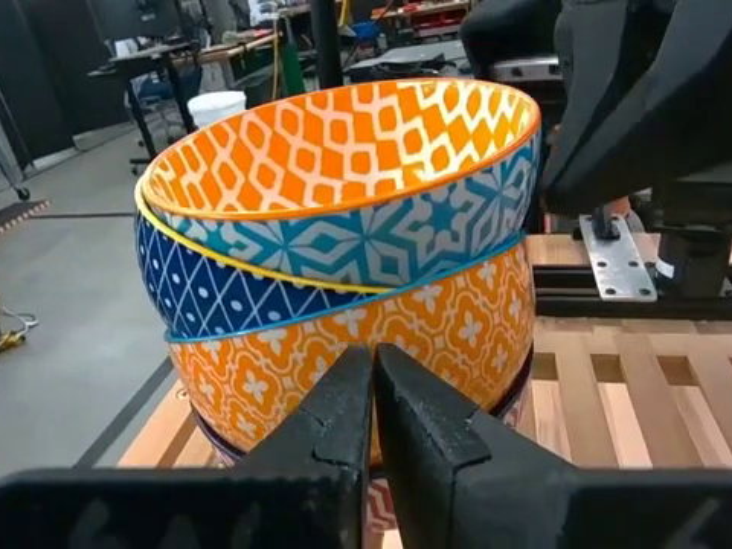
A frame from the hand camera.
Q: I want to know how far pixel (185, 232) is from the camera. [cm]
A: 10.8 centimeters
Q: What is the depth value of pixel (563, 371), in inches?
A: 17.8 inches
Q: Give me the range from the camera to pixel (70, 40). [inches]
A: 175.1 inches
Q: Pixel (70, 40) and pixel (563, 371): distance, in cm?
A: 548.4 centimeters
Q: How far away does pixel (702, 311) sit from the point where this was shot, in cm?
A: 48.8 centimeters
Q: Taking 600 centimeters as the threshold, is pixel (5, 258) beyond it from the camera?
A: no
